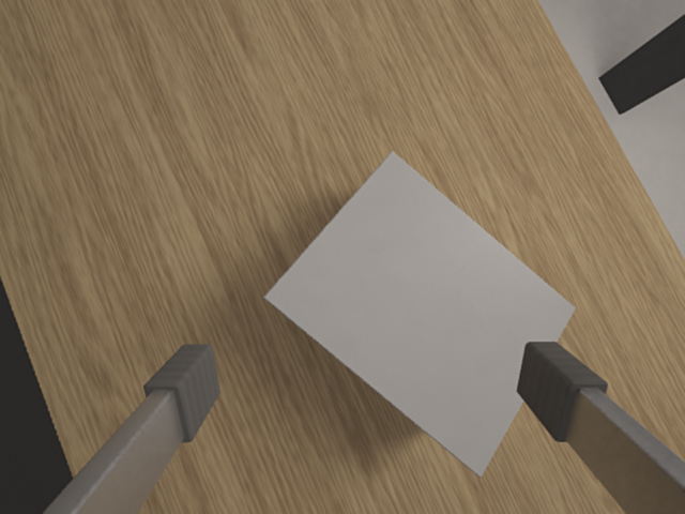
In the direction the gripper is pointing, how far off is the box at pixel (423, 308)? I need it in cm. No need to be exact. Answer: 11
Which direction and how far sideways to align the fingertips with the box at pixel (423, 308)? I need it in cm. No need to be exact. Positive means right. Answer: +5
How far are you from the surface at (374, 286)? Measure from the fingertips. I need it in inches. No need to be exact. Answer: 4
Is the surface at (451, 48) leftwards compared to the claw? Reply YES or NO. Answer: NO.
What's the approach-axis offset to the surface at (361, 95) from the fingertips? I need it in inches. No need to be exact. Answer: 10
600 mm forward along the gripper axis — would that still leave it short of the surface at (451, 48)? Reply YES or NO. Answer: NO.
